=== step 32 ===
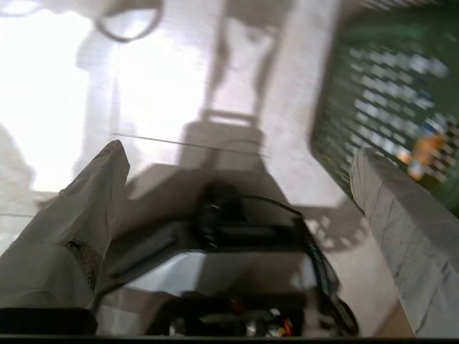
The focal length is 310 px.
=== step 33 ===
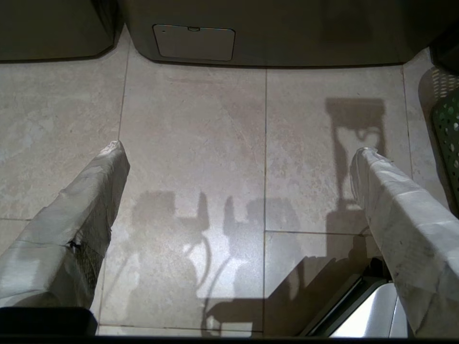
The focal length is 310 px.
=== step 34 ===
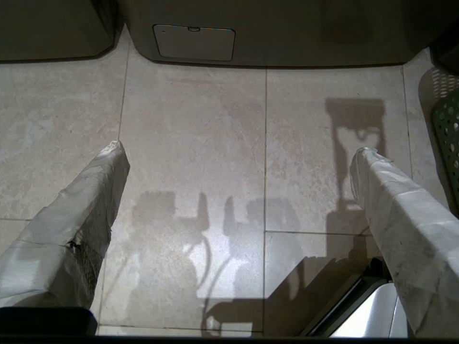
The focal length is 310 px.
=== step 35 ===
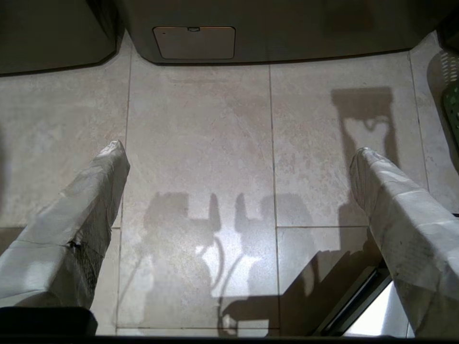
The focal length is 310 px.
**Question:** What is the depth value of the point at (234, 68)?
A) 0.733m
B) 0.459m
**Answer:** A)

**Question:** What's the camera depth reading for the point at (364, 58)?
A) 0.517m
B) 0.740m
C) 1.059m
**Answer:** B)

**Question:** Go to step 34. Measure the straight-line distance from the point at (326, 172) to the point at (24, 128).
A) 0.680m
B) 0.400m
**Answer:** A)

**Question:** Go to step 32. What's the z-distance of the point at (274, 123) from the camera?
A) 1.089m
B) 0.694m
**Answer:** B)

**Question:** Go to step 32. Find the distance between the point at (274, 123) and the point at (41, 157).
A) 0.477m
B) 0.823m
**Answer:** A)

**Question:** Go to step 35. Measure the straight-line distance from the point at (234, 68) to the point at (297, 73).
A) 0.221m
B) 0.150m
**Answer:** B)

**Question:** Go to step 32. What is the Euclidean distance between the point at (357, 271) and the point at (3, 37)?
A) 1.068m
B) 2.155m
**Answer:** A)

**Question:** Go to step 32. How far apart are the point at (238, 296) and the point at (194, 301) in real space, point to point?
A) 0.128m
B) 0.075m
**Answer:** B)

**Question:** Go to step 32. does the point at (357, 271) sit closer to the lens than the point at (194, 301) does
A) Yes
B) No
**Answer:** B)

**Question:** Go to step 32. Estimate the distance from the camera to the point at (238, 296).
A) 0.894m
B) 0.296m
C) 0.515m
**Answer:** C)

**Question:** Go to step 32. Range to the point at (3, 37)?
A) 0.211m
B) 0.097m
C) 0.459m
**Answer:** C)

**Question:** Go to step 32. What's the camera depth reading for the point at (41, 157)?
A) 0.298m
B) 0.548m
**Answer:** B)

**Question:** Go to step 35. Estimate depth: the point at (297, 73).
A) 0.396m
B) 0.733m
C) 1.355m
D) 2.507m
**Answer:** B)

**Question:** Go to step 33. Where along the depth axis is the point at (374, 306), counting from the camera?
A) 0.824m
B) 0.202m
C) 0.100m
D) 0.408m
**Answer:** D)

